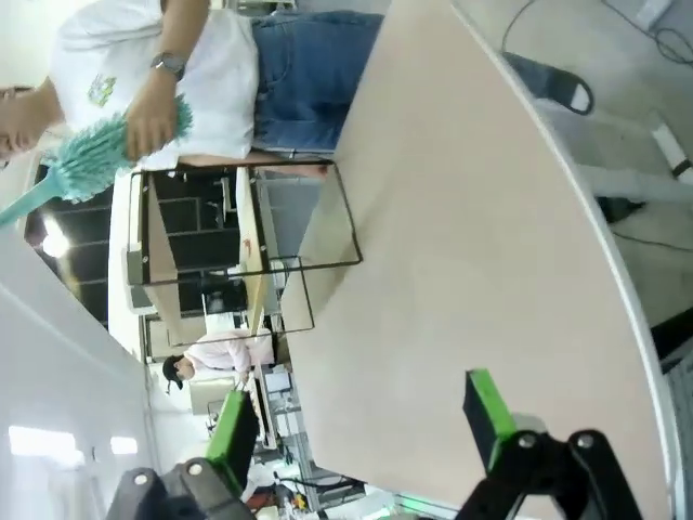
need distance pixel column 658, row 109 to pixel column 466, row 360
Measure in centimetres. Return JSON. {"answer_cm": 95.2}
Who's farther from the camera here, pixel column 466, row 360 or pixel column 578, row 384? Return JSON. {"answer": "pixel column 466, row 360"}
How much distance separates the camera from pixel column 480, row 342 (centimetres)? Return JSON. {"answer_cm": 40.2}
